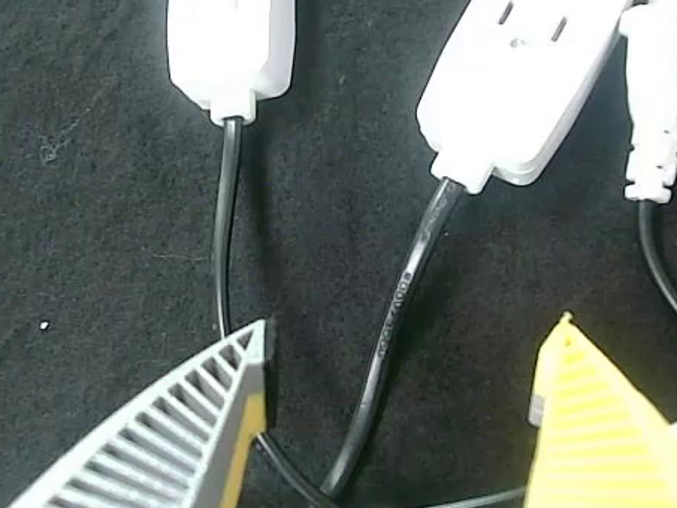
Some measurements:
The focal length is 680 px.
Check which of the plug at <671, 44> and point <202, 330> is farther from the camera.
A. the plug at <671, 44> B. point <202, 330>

B.

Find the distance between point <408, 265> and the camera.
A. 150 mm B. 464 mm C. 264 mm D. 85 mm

A.

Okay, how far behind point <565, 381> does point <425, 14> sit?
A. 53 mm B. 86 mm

A.

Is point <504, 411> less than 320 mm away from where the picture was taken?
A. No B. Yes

B.

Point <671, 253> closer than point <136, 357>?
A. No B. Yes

B.

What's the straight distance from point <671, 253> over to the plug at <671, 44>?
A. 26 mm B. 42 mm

B.

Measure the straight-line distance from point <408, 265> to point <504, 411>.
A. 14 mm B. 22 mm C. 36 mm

C.

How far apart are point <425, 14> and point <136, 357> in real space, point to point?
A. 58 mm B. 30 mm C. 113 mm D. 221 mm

C.

